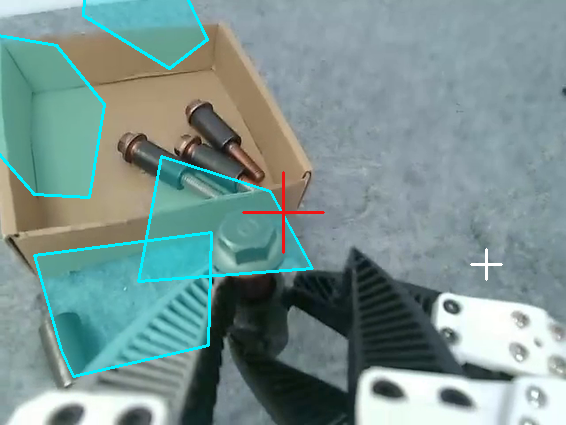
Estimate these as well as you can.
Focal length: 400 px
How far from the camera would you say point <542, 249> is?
10.5 inches
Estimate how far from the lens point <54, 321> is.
7.1 inches
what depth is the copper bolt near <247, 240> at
4.1 inches
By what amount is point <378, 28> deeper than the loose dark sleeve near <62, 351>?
8.9 inches
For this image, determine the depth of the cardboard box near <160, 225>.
8.0 inches
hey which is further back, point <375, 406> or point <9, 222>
Point <9, 222>
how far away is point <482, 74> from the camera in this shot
14.9 inches
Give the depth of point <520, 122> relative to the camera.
13.5 inches
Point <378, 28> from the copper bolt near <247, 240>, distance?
14.5 inches
